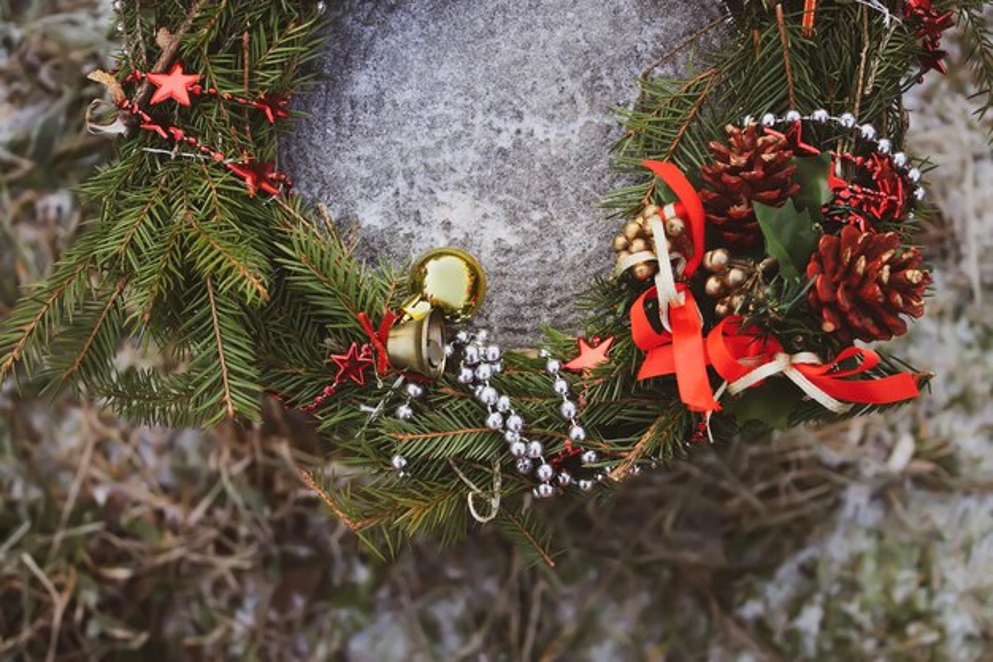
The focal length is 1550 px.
Q: I want to know how far the pine twig at (221, 351) is from the camera. [centimetres] Number only.
A: 72.8
Q: What's the distance to the pine cone at (746, 181) from the camera position in centimetres? Number only.
A: 69.7
Q: Along the viewing direction, how far away is the white ribbon at (793, 377) in centimetres? Number only.
A: 69.0
Q: Please compute the straight-line distance between the white ribbon at (793, 377) and the red ribbon at (682, 313). [centimetres] Number only.
A: 5.7
Q: How much distance separates the camera from the pine branch at (95, 334) in centimetres? Number only.
A: 74.6
Q: The red ribbon at (682, 313) — depth in centimetres? Number only.
A: 70.0
Q: Now determine: the spot at (827, 267) or the spot at (398, 75), which is farther from the camera?
A: spot at (398, 75)
